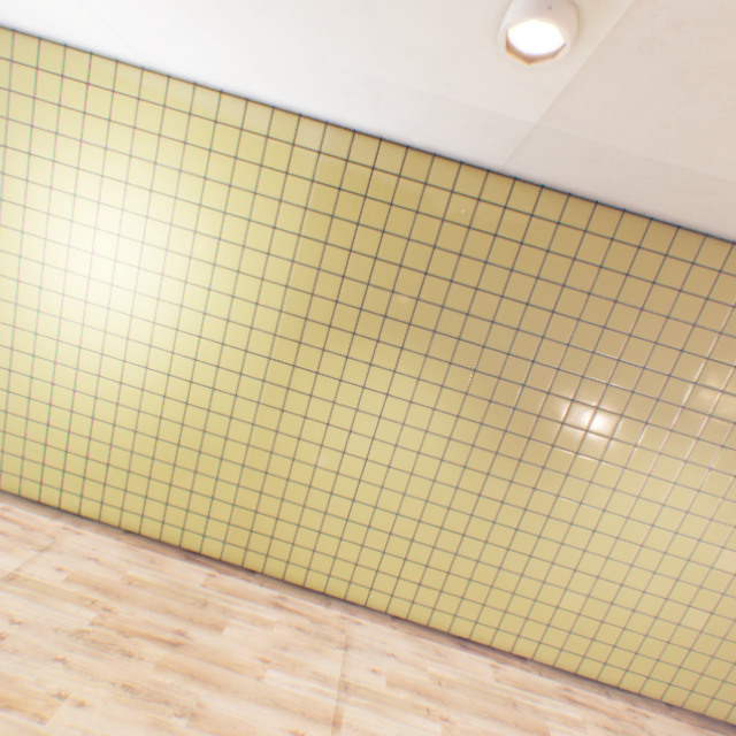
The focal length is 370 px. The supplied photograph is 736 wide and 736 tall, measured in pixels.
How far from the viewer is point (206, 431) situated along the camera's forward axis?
3.70 meters

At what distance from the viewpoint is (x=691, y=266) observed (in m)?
3.06

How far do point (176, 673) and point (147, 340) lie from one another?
2796mm

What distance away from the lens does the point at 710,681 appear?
3.80 m

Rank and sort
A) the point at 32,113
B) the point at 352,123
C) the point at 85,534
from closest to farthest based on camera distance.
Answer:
the point at 352,123
the point at 32,113
the point at 85,534

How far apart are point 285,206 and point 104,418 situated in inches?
111

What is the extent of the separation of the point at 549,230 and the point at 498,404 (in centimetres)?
156

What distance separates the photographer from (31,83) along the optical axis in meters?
3.19

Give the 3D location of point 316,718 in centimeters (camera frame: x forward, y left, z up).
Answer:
(283, 39, -269)

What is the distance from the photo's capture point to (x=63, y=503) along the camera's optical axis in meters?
4.00

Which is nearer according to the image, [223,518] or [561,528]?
[561,528]

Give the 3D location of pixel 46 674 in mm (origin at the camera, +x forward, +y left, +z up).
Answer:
(2605, 2276, -2170)

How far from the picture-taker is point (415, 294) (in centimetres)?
328

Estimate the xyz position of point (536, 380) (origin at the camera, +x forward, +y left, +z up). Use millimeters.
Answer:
(3344, -1531, -110)

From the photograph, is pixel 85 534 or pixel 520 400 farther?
pixel 85 534

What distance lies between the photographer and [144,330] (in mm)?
3547

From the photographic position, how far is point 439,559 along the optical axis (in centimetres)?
377

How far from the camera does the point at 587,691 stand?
3734mm

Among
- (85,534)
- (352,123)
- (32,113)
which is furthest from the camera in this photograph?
(85,534)

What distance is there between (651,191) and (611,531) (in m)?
3.02

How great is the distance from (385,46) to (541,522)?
13.0 ft

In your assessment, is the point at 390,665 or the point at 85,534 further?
the point at 85,534

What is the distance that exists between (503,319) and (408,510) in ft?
6.77
